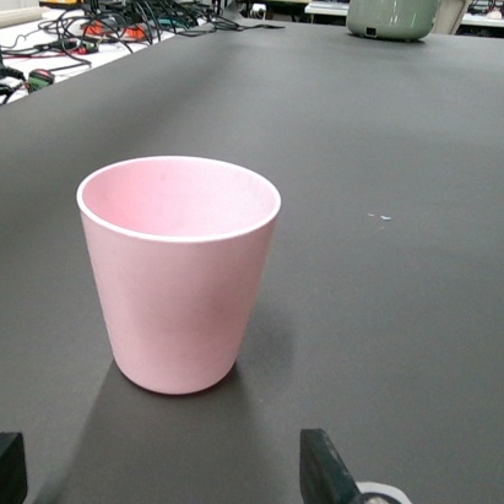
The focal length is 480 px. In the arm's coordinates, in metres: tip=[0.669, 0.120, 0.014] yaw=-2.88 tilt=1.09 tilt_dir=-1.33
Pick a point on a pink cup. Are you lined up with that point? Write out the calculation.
Pink cup: at (179, 226)
Going straight down, the gripper lands at: (165, 477)
Error right in the picture ≈ 0.003 m
Error up in the picture ≈ 0.089 m
Picture right, in the arm's axes = (cos(yaw), sin(yaw)) = (cos(-2.88), sin(-2.88)) = (-0.966, -0.259)
Picture up, in the arm's axes = (-sin(yaw), cos(yaw)) = (0.259, -0.966)
Move = error right * picture right + error up * picture up = 0.003 * (-0.966, -0.259) + 0.089 * (0.259, -0.966) = (0.020, -0.087) m
Goal = tip + move = (0.669, 0.120) + (0.020, -0.087) = (0.689, 0.033) m
Distance to move = sqrt(0.020^2 + (-0.087)^2) = 0.089 m
Lined up (within 0.02 m)? 0.089 >= 0.02, so no
